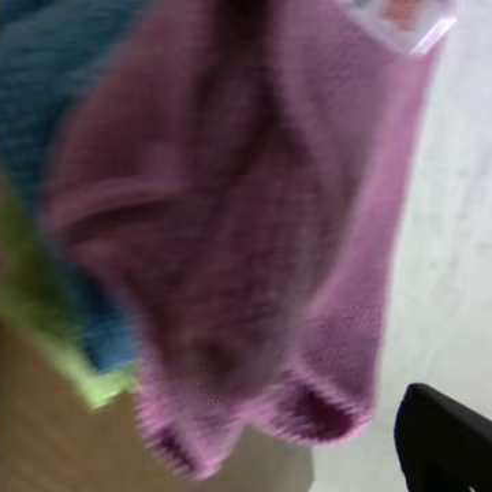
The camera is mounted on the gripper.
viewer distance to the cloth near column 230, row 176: 10.9 centimetres.
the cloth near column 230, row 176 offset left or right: Right 1.1 centimetres.
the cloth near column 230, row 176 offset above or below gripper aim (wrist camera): Up 4.0 centimetres.
